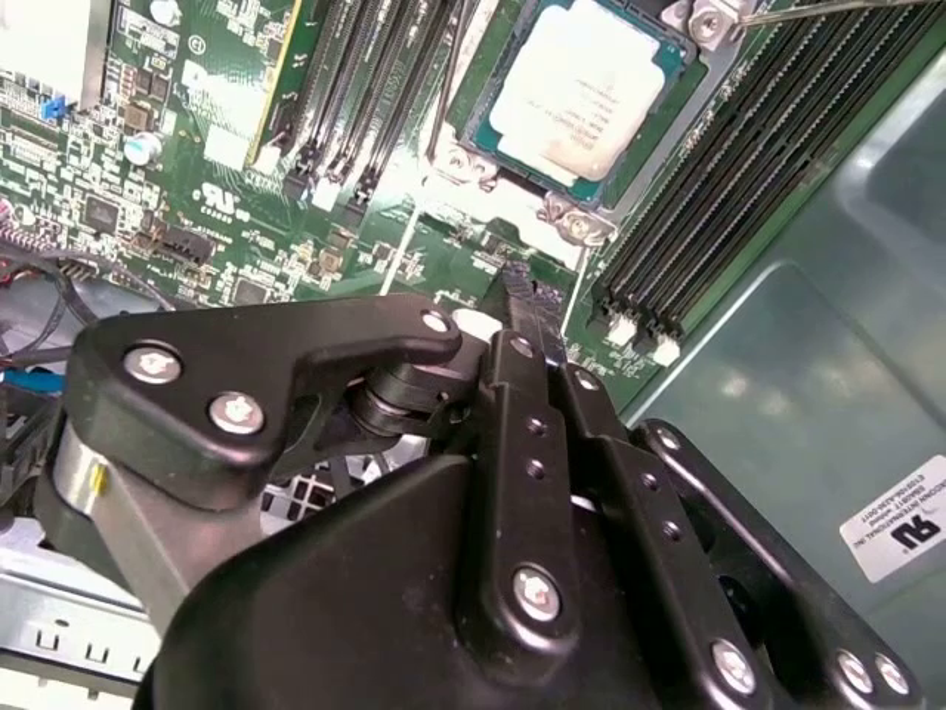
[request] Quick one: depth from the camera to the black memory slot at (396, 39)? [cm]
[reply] ~17.4cm
